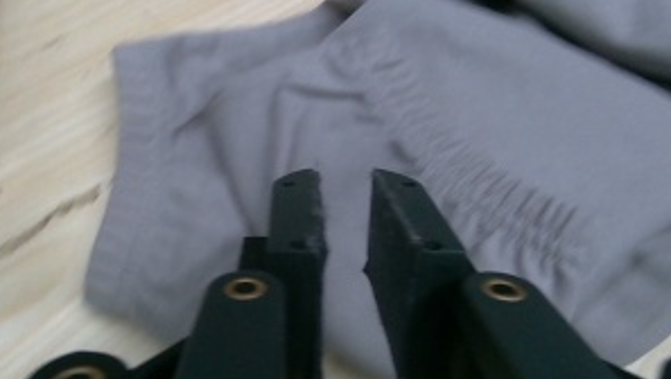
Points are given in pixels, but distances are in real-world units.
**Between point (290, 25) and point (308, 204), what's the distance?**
From point (290, 25) to point (308, 204) it is 16.6 centimetres.

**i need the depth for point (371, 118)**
The distance from the camera to point (371, 118) is 21.2 centimetres.

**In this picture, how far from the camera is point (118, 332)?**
The range from the camera to point (118, 332) is 16.5 centimetres.

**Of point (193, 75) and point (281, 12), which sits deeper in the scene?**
Of point (193, 75) and point (281, 12), the camera is farther from point (281, 12).

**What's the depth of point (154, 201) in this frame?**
In camera coordinates, point (154, 201) has a depth of 18.3 centimetres.

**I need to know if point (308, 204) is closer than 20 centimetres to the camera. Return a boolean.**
True

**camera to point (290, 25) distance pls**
Looking through the camera, point (290, 25) is about 23.6 centimetres away.

